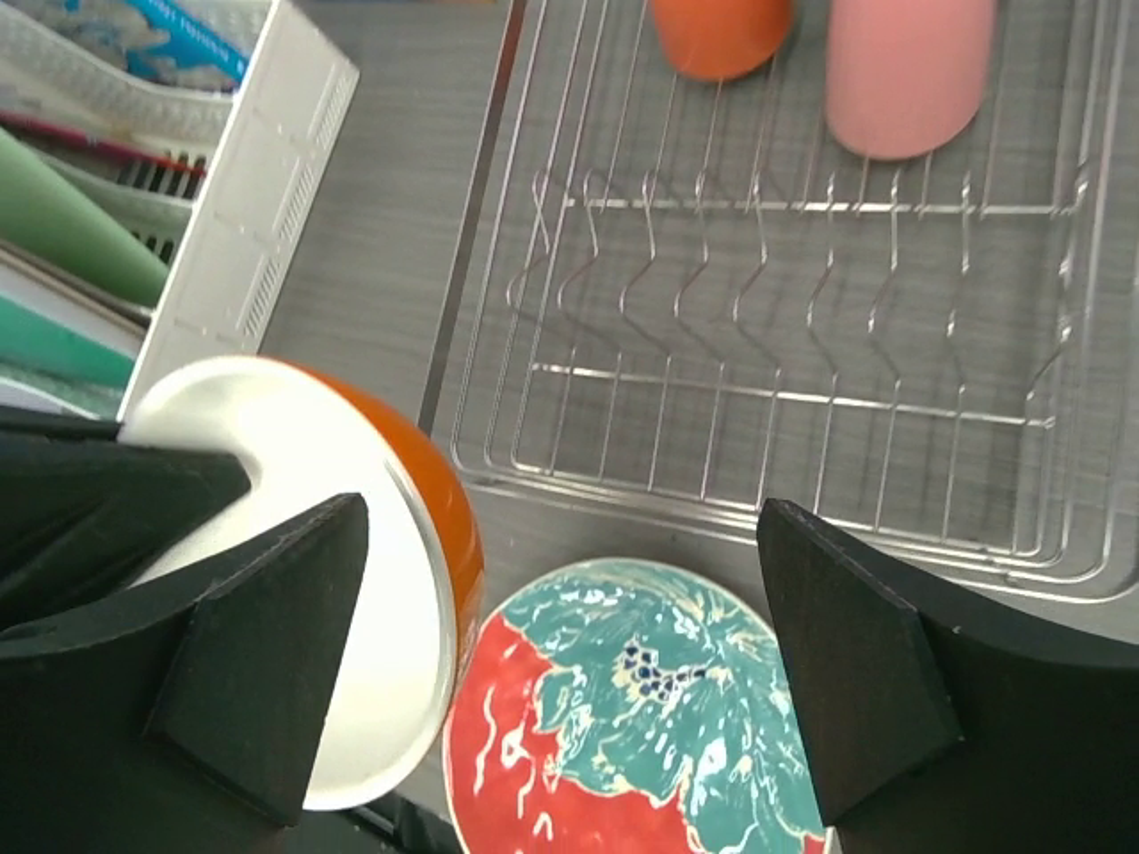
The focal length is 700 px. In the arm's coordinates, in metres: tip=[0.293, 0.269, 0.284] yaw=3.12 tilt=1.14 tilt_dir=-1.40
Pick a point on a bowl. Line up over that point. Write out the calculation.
Bowl: at (424, 516)
Going straight down, the gripper lands at: (746, 560)
Gap right in the image ≈ -0.028 m
Gap up in the image ≈ -0.002 m
Image right, in the arm's axes = (cos(yaw), sin(yaw)) = (cos(3.12), sin(3.12)) = (-1.000, 0.022)
Image up, in the arm's axes = (-sin(yaw), cos(yaw)) = (-0.022, -1.000)
Move = gap right × image right + gap up × image up = -0.028 × (-1.000, 0.022) + (-0.002) × (-0.022, -1.000) = (0.028, 0.001) m
New position = tip + move = (0.293, 0.269) + (0.028, 0.001) = (0.321, 0.270) m
Distance to move = √(0.028² + 0.001²) = 0.028 m
Lined up already (within 0.02 m)? 0.028 ≥ 0.02, so no
